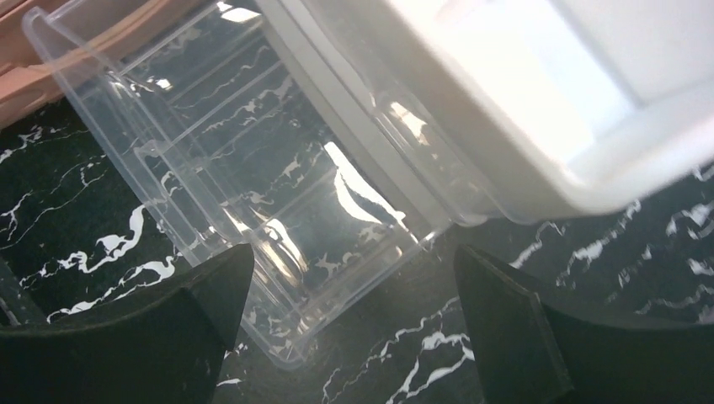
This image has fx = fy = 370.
the depth at pixel (144, 207)? -> Approx. 311 mm.
what depth is pixel (570, 267) at -> Approx. 323 mm.
What's the distance from my viewpoint to pixel (146, 264)? -> Approx. 308 mm.
Tell me the distance between pixel (144, 207) and pixel (122, 352). -> Approx. 282 mm.
